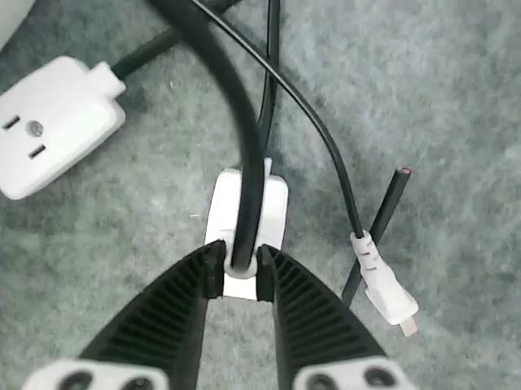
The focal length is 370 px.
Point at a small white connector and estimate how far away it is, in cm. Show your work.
Position in the image: (385, 288)
Edges: (351, 240), (406, 320)
Apparent size = √((406 - 351)² + (320 - 240)²) = 97 px
Actual size ≈ 3.6 cm
Depth = focal length × actual size / apparent size = 370 × 3.6 / 97 = 13.7 cm
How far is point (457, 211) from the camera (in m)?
0.149
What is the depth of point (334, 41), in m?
0.130
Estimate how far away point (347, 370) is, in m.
0.076
